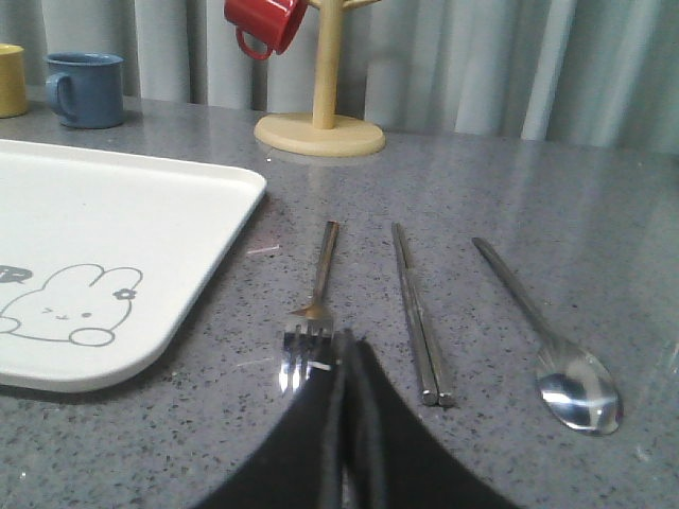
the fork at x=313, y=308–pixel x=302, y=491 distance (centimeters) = 21.5
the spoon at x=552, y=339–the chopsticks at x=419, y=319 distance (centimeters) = 7.0
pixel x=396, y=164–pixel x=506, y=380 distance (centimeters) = 32.3
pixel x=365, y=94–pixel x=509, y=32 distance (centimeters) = 18.9
